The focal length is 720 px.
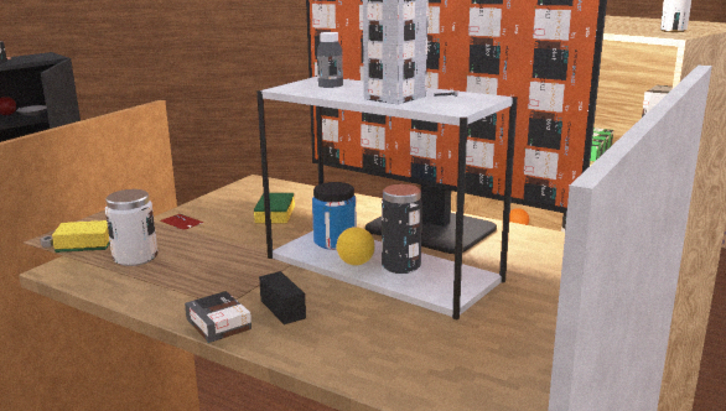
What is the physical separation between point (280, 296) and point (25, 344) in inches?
35.43

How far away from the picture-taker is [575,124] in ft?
3.974

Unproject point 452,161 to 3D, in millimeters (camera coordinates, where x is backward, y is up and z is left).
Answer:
(-1366, 82, -166)

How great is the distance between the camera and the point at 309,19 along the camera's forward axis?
1.465 m

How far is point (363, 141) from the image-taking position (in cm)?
147.5

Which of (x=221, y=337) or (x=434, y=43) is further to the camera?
(x=434, y=43)

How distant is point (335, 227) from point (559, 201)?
38.9 cm

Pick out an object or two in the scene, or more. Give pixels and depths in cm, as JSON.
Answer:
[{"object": "jar", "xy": [402, 228], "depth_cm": 119.1}, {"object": "ball", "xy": [356, 245], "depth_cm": 122.0}, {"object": "box", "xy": [218, 316], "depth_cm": 105.5}, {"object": "sponge", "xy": [81, 237], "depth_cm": 134.6}]

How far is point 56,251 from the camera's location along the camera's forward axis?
1.350 m

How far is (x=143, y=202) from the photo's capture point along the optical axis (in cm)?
126.6

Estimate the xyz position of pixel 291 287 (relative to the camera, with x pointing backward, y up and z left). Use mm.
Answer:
(-1109, -128, 110)

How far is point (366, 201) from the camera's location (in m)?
1.607

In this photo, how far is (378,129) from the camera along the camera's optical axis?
1.444 m

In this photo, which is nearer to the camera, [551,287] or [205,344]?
[205,344]

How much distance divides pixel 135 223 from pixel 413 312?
520 mm

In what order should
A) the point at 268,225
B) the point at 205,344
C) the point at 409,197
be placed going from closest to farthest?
the point at 205,344, the point at 409,197, the point at 268,225

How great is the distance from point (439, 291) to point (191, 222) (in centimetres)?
59.5

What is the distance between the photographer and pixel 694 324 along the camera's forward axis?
190.6cm
